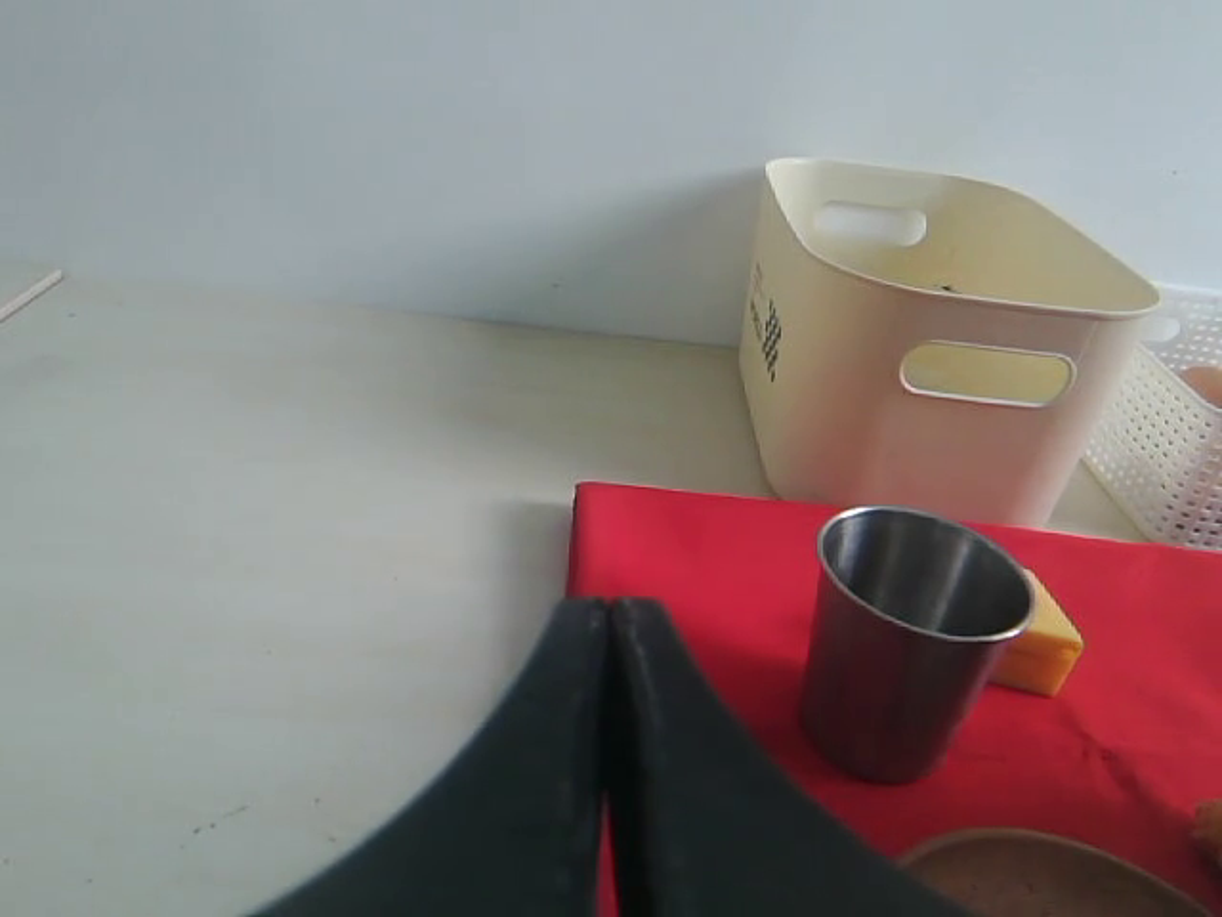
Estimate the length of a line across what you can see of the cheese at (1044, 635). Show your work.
True size ≈ 4.0 cm
Edge pixels: (1028, 692), (1055, 600)
Size in the image = √((1055 - 1028)² + (692 - 600)²) = 96 px
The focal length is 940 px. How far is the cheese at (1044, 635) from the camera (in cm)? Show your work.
Depth = focal length · true size / size in the image = 940 · 4.0 / 96 = 39.2 cm
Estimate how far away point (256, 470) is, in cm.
50.3
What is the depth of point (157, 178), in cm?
65.1
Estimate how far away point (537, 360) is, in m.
0.66
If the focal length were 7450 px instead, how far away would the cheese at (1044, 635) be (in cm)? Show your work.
Depth = focal length · true size / size in the image = 7450 · 4.0 / 96 = 310.4 cm
